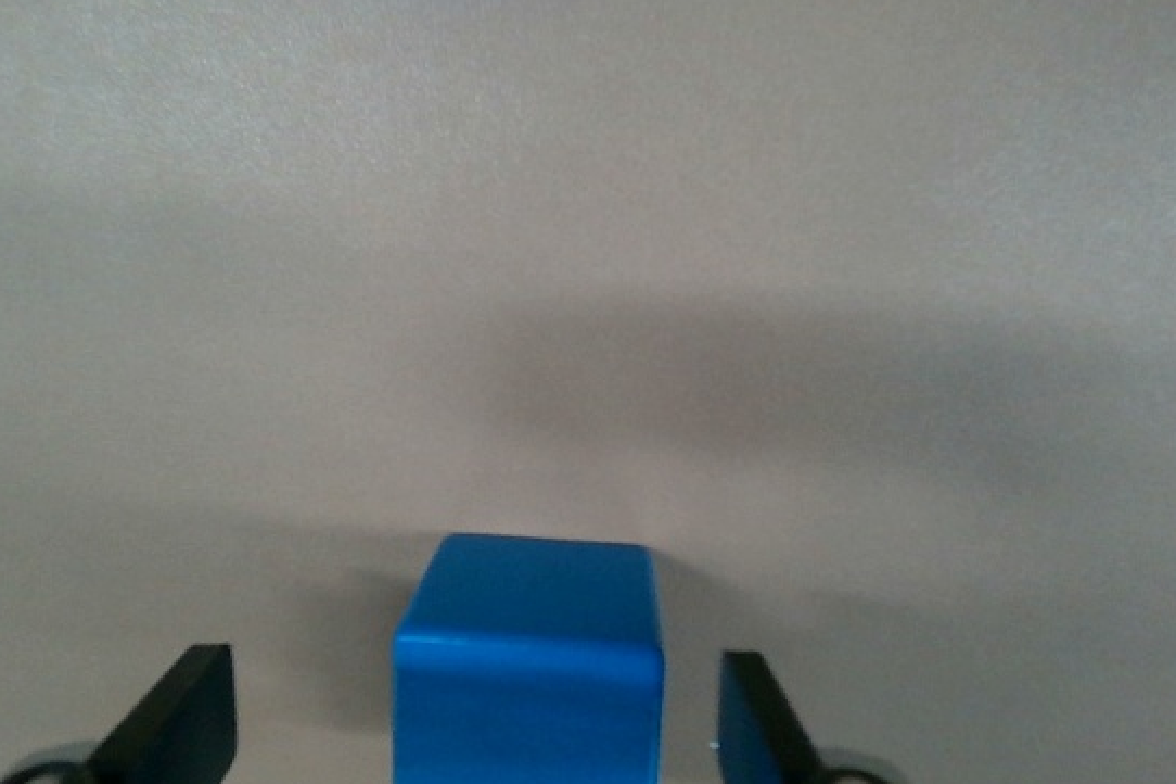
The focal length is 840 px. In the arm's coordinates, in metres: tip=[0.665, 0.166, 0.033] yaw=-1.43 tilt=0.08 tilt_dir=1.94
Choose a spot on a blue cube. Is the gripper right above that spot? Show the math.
Blue cube: at (528, 661)
Going straight down, the gripper lands at: (486, 671)
Gap right in the picture: about 0.009 m
Gap up in the picture: about 0.010 m
Picture right, in the arm's axes = (cos(yaw), sin(yaw)) = (cos(-1.43), sin(-1.43)) = (0.140, -0.990)
Picture up, in the arm's axes = (-sin(yaw), cos(yaw)) = (0.990, 0.140)
Move = gap right * picture right + gap up * picture up = 0.009 * (0.140, -0.990) + 0.010 * (0.990, 0.140) = (0.011, -0.008) m
Target = tip + move = (0.665, 0.166) + (0.011, -0.008) = (0.676, 0.158) m
Distance to move = sqrt(0.011^2 + (-0.008)^2) = 0.014 m
Lined up (within 0.02 m)? 0.014 < 0.02, so yes
